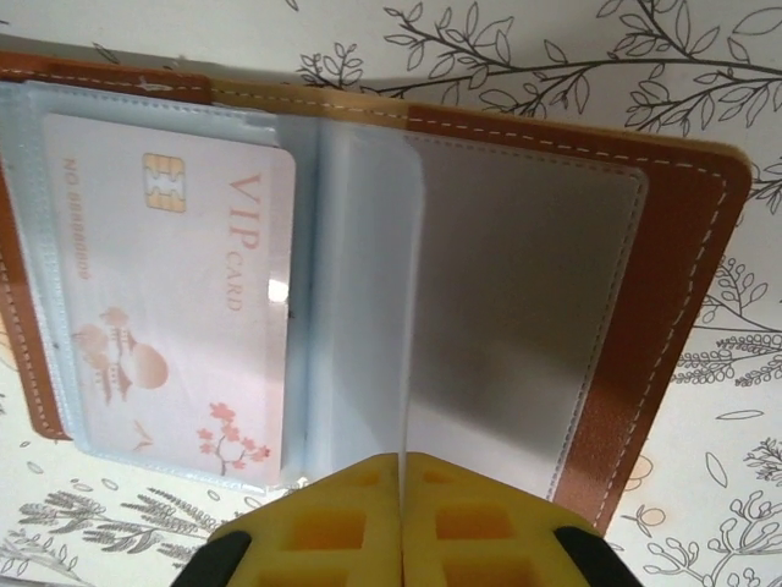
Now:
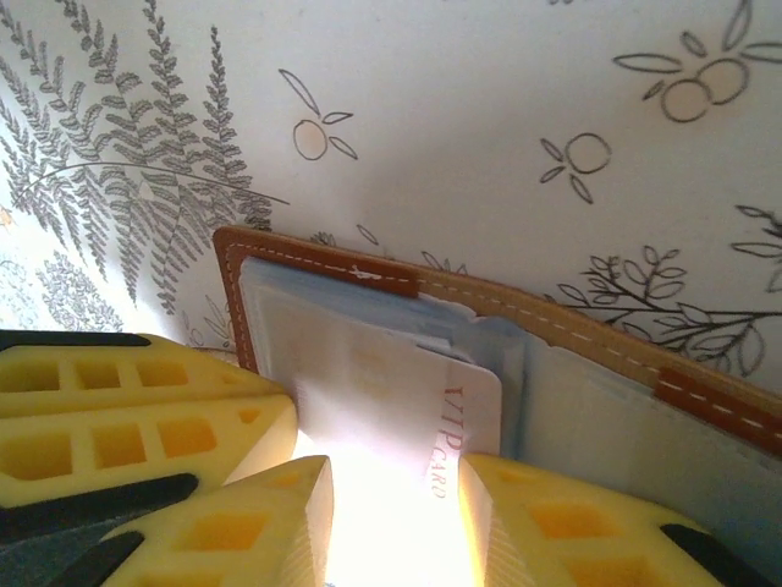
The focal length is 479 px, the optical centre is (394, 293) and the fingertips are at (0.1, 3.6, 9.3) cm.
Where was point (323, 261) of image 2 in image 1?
[103, 77]
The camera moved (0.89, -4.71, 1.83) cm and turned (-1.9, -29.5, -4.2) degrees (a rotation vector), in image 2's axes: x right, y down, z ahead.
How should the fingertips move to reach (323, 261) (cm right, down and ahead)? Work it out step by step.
In image 1: (103, 77)
Lens distortion: small
Without the rotation = (103, 77) rotated by (1.9, 29.5, 4.2) degrees = (391, 80)
Disparity in y = 80 - 261 = -181 px
Pixels from centre = 80 - 293 = -213 px
Depth = (focal length × move down - pixels from centre × move ahead) / disparity = (479 × (-4.71) - (-213) × 1.83) / (-181) = (-2256.09 - (-389.79)) / (-181) = -1866.3 / (-181) = 10.3 cm
Right of the camera = (x - centre x) × depth / focal length = (323 - 394) × 10.3 / 479 = -1.5 cm
Down from the camera = (y - centre y) × depth / focal length = (261 - 293) × 10.3 / 479 = -0.7 cm
Offset = (right, down, depth) - fingertips = (-1.5, -0.7, 10.3) - (0.1, 3.6, 9.3) = (-1.6, -4.3, 1.0) cm
Between the fingers? no
